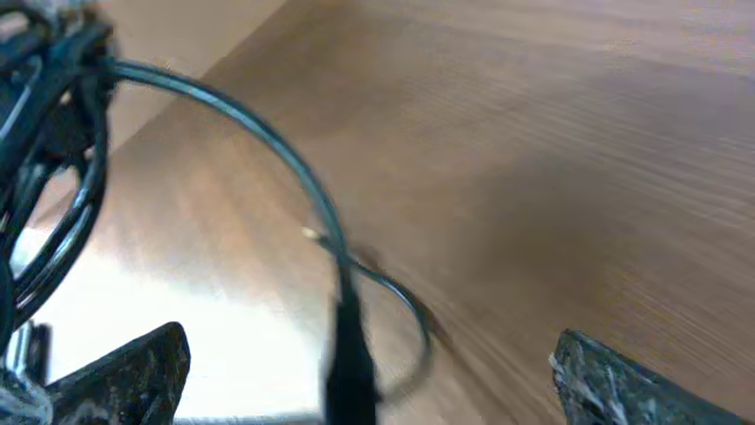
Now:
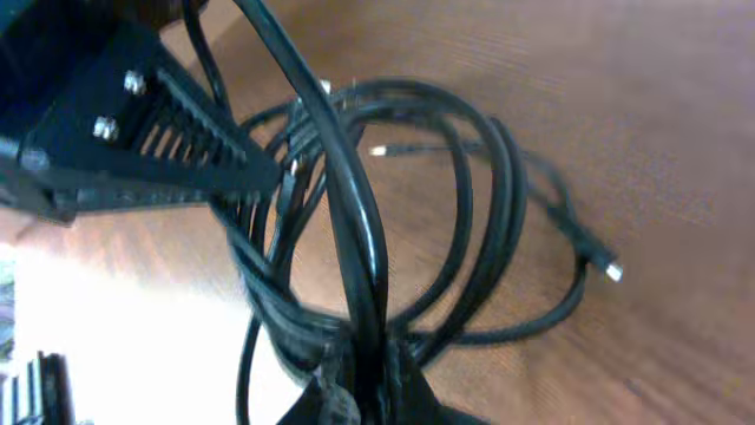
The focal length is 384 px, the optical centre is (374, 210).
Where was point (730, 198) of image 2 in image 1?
[573, 225]
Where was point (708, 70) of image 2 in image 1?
[588, 111]
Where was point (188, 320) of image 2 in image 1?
[148, 303]
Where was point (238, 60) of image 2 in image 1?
[236, 78]
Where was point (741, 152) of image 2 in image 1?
[591, 185]
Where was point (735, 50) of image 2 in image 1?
[612, 95]
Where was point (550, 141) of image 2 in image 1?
[454, 166]
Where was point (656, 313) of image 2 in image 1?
[492, 318]
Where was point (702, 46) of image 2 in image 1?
[589, 90]
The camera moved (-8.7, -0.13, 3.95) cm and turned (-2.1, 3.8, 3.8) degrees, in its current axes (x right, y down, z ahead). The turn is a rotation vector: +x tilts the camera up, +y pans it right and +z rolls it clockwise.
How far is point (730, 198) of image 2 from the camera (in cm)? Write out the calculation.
Match in image 1: (573, 225)
Lens distortion: small
Without the rotation = (573, 225) rotated by (2.1, -3.8, -3.8) degrees = (542, 199)
Parallax in x = 542 - 730 = -188 px
Pixels from centre = 542 - 374 = 168 px
Depth = (focal length × move right - pixels from centre × move ahead) / parallax = (384 × (-8.7) - 168 × 3.95) / (-188) = (-3340.8 - 663.6) / (-188) = -4004.4 / (-188) = 21.3 cm
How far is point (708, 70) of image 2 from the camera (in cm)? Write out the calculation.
Match in image 1: (588, 111)
Lens distortion: small
Without the rotation = (588, 111) rotated by (2.1, -3.8, -3.8) degrees = (551, 87)
Parallax in x = 551 - 708 = -157 px
Pixels from centre = 551 - 374 = 177 px
Depth = (focal length × move right - pixels from centre × move ahead) / parallax = (384 × (-8.7) - 177 × 3.95) / (-157) = (-3340.8 - 699.15) / (-157) = -4039.95 / (-157) = 25.7 cm
